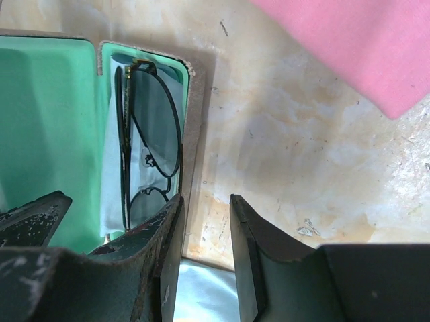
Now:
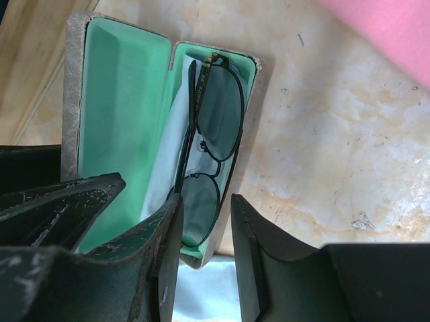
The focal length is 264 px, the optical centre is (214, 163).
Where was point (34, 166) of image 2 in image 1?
out of view
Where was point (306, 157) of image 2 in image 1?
[245, 162]
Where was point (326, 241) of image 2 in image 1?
hidden
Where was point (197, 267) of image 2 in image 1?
hidden
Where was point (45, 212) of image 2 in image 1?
out of view
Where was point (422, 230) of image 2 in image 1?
[367, 237]
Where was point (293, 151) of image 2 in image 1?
[232, 156]
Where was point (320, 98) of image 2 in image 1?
[252, 98]
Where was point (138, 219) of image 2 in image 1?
[92, 227]
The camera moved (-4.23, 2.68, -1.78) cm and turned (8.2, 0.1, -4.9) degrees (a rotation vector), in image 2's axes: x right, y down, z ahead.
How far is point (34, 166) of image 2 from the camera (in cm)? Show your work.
Same point in image 1: out of view, so can't triangulate
Depth ≈ 16.2 cm
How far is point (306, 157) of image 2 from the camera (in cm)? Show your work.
Same point in image 1: (245, 162)
Lens distortion: small
Corrected for the turn = (245, 162) rotated by (-8.2, -0.1, 4.9) degrees = (243, 203)
Disparity in x = 243 − 306 = -63 px
Pixels from centre = 243 − 214 = 29 px
Depth = (focal length × move right − pixels from centre × move ahead) ÷ disparity = (264 × (-4.23) − 29 × (-1.78)) ÷ (-63) = (-1116.72 − (-51.62)) ÷ (-63) = -1065.1 ÷ (-63) = 16.9 cm
